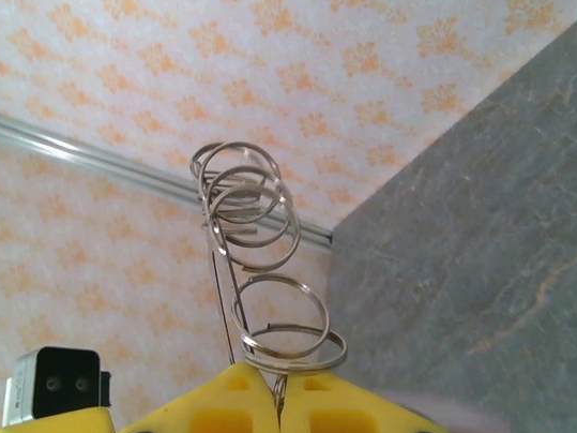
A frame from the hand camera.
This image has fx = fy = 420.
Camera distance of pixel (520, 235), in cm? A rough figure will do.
41 cm

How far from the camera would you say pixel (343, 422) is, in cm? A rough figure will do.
7 cm

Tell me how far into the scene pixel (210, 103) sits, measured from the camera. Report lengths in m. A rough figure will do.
0.65 m

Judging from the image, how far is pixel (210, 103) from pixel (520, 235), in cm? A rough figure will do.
47 cm

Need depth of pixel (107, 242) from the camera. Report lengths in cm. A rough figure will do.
76 cm

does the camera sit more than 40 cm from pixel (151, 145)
Yep

